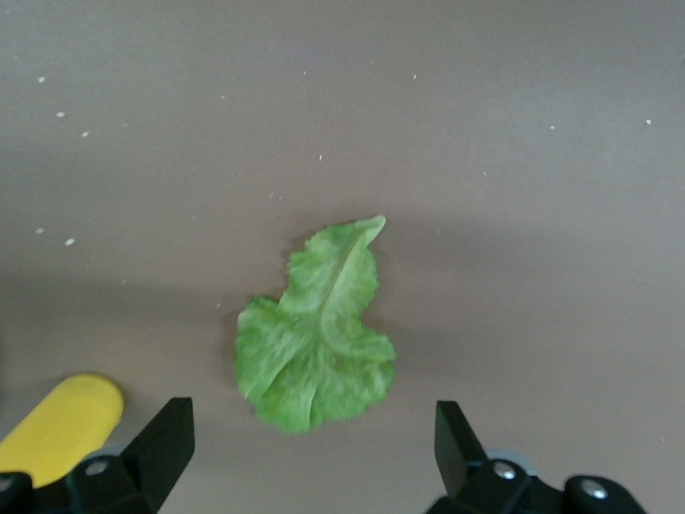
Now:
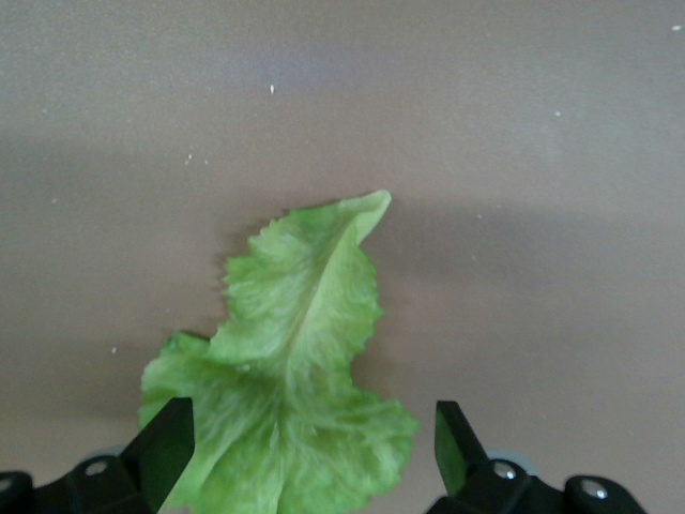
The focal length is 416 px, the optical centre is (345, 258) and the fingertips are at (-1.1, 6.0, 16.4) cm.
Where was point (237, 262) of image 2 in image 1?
[296, 255]
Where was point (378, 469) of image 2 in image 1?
[373, 385]
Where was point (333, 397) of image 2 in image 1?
[349, 334]
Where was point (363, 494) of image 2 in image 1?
[363, 402]
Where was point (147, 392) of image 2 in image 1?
[240, 329]
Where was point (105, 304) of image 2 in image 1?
[216, 277]
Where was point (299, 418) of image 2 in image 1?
[326, 350]
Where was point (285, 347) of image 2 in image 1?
[320, 306]
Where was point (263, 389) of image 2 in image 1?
[306, 332]
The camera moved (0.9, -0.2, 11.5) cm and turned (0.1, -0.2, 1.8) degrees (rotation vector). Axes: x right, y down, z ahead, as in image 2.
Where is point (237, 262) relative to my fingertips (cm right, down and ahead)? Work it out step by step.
In image 1: (296, 255)
Lens distortion: small
Without the rotation = (296, 255) rotated by (-0.1, 0.2, -1.8) degrees = (297, 257)
Disparity in x = 297 - 237 = 60 px
Pixels from centre = 297 - 345 = -48 px
Depth = (focal length * move right - pixels from centre * move ahead) / disparity = (416 * 0.9 - (-48) * 11.5) / 60 = (374.4 - (-552)) / 60 = 926.4 / 60 = 15.4 cm
Right of the camera = (x - centre x) * depth / focal length = (237 - 345) * 15.4 / 416 = -4.0 cm
Down from the camera = (y - centre y) * depth / focal length = (262 - 258) * 15.4 / 416 = 0.1 cm
Offset = (right, down, depth) - fingertips = (-4.0, 0.1, 15.4) - (-1.1, 6.0, 16.4) = (-2.9, -5.9, -1.0) cm
Is that point where the fingertips would close? no
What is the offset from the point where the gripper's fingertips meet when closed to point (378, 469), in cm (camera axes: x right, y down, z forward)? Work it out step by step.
In image 1: (373, 385)
Lens distortion: small
Without the rotation = (373, 385) rotated by (-0.1, 0.2, -1.8) degrees = (378, 385)
Disparity in y = 385 - 469 = -84 px
Pixels from centre = 385 - 258 = 127 px
Depth = (focal length * move down - pixels from centre * move ahead) / disparity = (416 * (-0.2) - 127 * 11.5) / (-84) = (-83.2 - 1460.5) / (-84) = -1543.7 / (-84) = 18.4 cm
Right of the camera = (x - centre x) * depth / focal length = (378 - 345) * 18.4 / 416 = 1.5 cm
Down from the camera = (y - centre y) * depth / focal length = (469 - 258) * 18.4 / 416 = 9.3 cm
Offset = (right, down, depth) - fingertips = (1.5, 9.3, 18.4) - (-1.1, 6.0, 16.4) = (2.6, 3.3, 2.0) cm
Is that point where the fingertips would close? no
